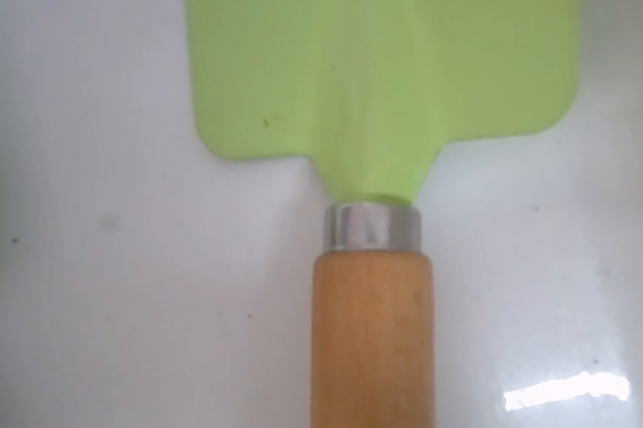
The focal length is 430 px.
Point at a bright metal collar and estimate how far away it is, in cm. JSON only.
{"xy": [372, 226], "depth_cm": 7.7}
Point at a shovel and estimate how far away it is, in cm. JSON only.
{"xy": [384, 17], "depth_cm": 7.8}
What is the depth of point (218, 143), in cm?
8.5
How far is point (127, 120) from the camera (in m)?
0.088
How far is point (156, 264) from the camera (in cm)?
9.2
